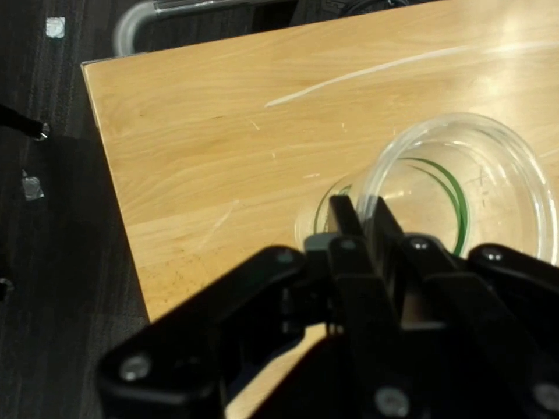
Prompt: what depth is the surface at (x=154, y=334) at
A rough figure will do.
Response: 3 in

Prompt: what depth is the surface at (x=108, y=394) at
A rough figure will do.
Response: 3 in

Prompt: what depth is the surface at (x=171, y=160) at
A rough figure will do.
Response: 17 in

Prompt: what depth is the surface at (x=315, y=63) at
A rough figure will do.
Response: 17 in

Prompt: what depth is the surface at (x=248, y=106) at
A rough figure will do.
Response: 17 in

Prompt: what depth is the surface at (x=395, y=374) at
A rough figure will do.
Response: 3 in

